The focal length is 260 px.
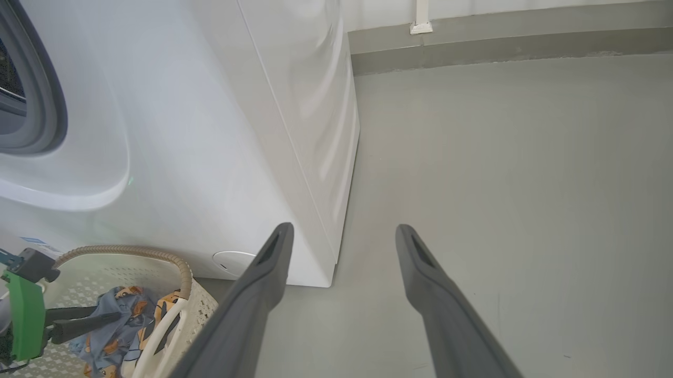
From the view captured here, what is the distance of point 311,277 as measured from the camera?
354 millimetres

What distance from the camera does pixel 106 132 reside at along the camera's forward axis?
0.217 m

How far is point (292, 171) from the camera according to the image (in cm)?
24.4

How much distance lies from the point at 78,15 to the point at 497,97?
2.543 ft

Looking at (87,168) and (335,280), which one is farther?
(335,280)

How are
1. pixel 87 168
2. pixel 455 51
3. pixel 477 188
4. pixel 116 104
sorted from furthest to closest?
pixel 455 51 → pixel 477 188 → pixel 87 168 → pixel 116 104

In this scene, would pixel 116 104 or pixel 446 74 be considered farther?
pixel 446 74

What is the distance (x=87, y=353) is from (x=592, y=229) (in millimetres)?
720

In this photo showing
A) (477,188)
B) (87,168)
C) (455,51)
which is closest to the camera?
(87,168)

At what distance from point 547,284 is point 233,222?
1.349 feet

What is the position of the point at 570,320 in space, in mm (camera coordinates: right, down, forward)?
(291, 163, 312)

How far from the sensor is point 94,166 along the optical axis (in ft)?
0.857

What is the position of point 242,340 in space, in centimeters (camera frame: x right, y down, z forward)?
(-2.1, 3.4, 5.8)

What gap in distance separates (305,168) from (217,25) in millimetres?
154

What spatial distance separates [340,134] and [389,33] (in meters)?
0.642

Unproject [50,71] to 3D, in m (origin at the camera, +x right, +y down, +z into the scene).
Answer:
(-0.215, -0.089, 0.182)

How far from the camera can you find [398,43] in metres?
0.819

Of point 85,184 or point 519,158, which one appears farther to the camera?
point 519,158

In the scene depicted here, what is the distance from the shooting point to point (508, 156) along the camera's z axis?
51.4cm

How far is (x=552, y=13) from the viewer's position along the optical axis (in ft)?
2.574

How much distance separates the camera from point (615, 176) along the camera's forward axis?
433 mm

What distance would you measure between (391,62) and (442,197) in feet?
1.795

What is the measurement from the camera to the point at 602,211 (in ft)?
1.304
